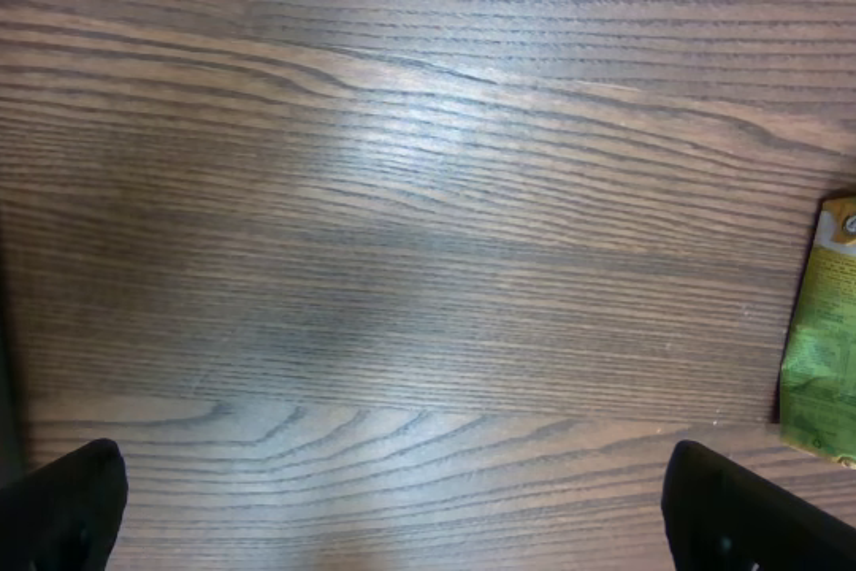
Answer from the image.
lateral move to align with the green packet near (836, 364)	0.223m to the right
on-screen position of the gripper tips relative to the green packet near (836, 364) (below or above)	below
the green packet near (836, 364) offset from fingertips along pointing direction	0.139m
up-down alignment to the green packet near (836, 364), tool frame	0.072m down
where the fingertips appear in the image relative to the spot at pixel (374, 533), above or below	above
